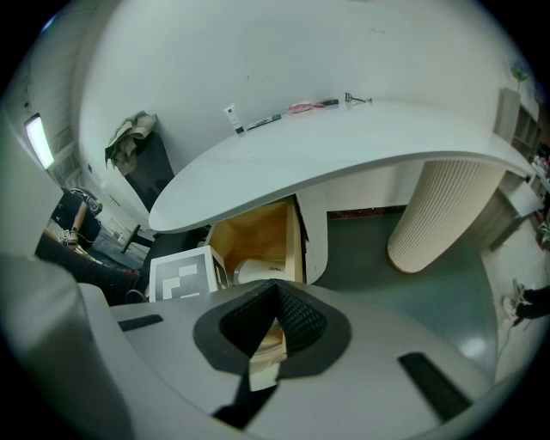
Operator: Depth to the point at 362,233, please. Use mm.
Robot: Approximately 770 millimetres
Operator: Depth of the point at 337,114 from the viewer? Use mm.
Robot: Approximately 253 millimetres
Operator: Let me check the distance from the point at 196,283 to the point at 294,174. Use mm.
Robot: Approximately 132 millimetres
